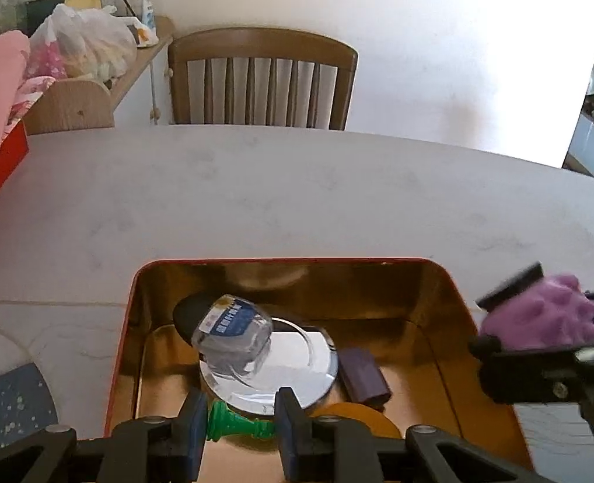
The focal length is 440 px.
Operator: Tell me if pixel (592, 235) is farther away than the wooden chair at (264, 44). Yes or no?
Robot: no
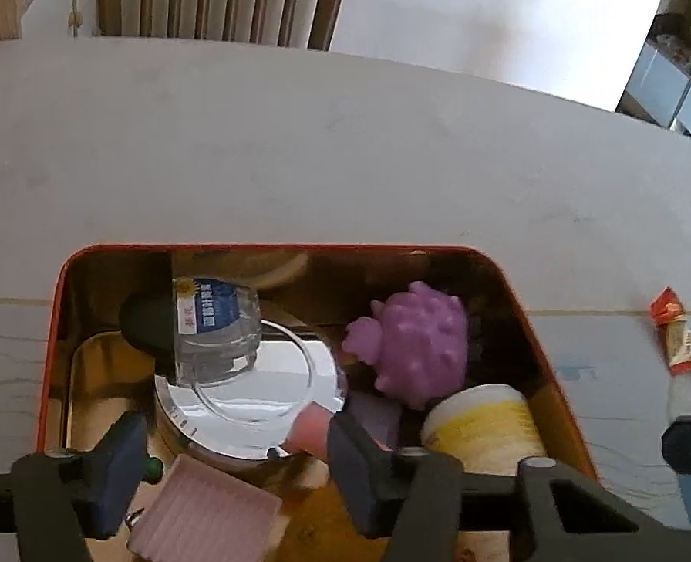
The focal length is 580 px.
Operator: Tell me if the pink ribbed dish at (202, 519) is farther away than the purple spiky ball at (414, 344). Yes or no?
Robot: no
